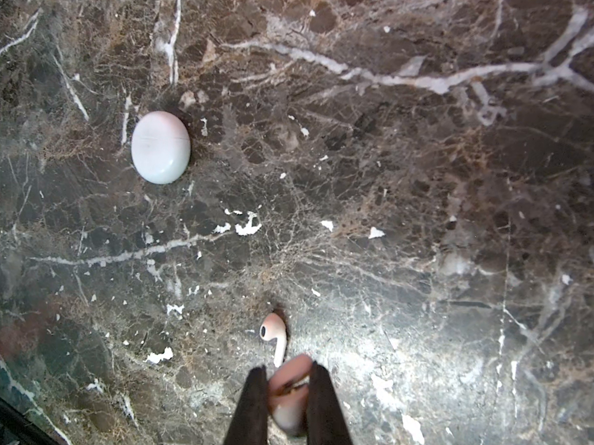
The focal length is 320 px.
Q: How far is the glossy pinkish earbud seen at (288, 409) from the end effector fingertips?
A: 7 millimeters.
